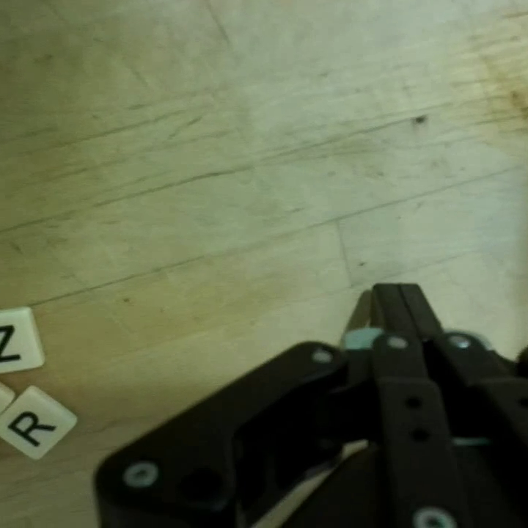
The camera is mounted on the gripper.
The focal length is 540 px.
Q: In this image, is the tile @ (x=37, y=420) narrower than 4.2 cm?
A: Yep.
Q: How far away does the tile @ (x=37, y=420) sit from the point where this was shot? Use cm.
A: 16.7 cm.
